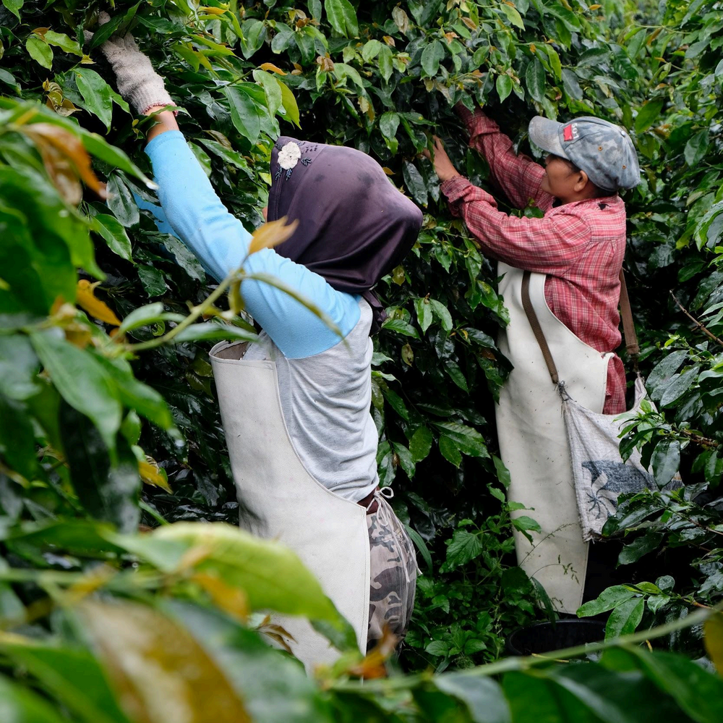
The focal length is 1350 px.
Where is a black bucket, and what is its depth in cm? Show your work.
Position in the image: (554, 636)
Edge pixels: (505, 644), (604, 628)
Size in pixels = sqrt((604 - 505)^2 + (644 - 628)^2) = 100 px
Actual size: about 23.3 cm
Distance = focal length * actual size / size in pixels = 1350 * 23.3 / 100 = 314.6 cm
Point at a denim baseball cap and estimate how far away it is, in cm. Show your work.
Position in the image: (591, 149)
Edge pixels: (532, 120), (639, 172)
Size in pixels = sqrt((639 - 532)^2 + (172 - 120)^2) = 119 px
Actual size: about 27.9 cm
Distance = focal length * actual size / size in pixels = 1350 * 27.9 / 119 = 316.5 cm
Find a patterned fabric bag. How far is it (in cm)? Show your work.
Position in the image: (598, 436)
Edge pixels: (528, 273), (602, 538)
Size in pixels = sqrt((602 - 528)^2 + (538 - 273)^2) = 275 px
Actual size: about 64.1 cm
Distance = focal length * actual size / size in pixels = 1350 * 64.1 / 275 = 314.7 cm
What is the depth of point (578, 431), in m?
3.179
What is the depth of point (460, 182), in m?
3.153
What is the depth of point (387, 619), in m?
2.428
